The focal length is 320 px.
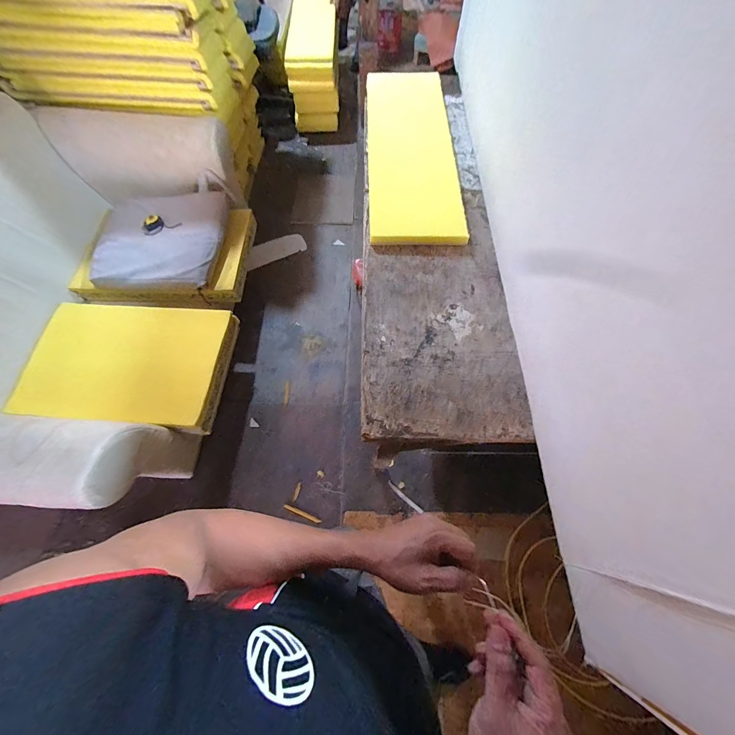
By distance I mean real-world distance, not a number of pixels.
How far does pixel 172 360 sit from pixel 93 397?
301 mm

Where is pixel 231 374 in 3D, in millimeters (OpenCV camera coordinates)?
(-647, 34, 1526)

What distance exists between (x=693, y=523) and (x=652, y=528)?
55 mm

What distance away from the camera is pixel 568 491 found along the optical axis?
61.4 cm

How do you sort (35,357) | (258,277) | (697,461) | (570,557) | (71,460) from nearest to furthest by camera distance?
(697,461), (570,557), (71,460), (35,357), (258,277)

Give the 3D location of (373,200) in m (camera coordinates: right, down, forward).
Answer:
(0.019, -0.539, 1.030)

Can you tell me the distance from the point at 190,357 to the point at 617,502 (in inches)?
59.06

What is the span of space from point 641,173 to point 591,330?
0.935 ft

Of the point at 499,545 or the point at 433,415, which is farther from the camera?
the point at 499,545

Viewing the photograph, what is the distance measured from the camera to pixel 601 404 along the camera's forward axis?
56.0cm

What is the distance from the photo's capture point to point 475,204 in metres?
1.058

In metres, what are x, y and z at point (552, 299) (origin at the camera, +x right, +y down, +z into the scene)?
(0.415, -0.153, 0.718)

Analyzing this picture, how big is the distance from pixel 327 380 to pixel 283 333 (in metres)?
0.354

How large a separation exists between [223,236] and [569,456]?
158.2 centimetres

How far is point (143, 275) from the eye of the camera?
133.0 cm

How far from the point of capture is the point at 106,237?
141.1 centimetres

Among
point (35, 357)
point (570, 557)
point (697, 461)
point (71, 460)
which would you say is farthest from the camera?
point (35, 357)

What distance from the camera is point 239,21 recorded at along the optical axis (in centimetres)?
166.4

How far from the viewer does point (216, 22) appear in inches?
58.46

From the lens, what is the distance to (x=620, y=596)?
19.29 inches

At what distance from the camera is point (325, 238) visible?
6.401ft

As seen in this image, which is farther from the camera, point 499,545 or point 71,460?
point 499,545

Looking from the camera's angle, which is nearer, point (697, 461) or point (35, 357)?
point (697, 461)
